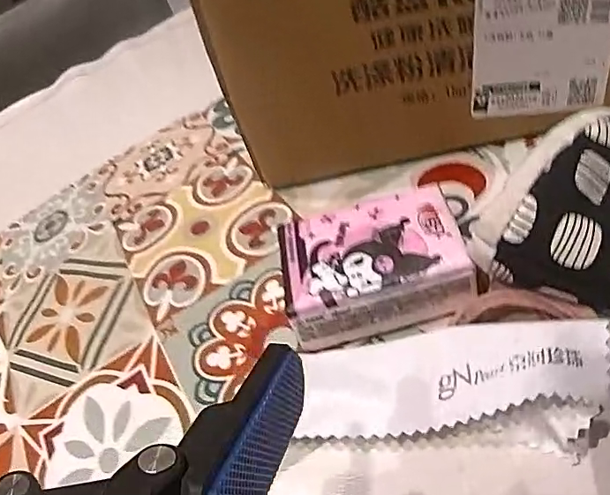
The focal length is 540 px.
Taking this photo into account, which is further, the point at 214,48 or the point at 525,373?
the point at 214,48

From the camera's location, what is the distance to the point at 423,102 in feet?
0.827

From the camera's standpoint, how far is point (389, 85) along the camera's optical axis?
245 millimetres

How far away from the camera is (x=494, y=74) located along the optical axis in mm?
239

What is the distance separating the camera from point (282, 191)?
294 millimetres

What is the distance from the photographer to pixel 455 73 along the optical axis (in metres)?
0.239

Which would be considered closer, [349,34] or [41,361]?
[349,34]

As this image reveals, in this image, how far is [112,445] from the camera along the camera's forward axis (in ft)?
0.685

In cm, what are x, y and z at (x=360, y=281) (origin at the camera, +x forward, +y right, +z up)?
(19.4, 2.0, -1.2)

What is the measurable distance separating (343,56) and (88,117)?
0.322m

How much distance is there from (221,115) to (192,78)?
0.094 meters

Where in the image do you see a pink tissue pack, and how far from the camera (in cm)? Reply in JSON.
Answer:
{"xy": [373, 266], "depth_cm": 19.6}

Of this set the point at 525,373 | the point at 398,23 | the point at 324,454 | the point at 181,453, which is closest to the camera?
the point at 181,453

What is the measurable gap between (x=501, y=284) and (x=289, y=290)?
0.077 meters

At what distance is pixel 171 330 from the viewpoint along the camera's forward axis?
0.245 metres

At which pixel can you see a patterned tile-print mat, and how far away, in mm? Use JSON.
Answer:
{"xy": [25, 318], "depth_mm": 286}

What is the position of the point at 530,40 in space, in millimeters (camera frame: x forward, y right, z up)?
(224, 101, 98)

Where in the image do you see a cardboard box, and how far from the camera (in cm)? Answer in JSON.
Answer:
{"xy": [431, 1], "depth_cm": 21.4}

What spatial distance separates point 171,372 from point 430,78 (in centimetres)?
17.7

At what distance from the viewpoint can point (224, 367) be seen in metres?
0.221
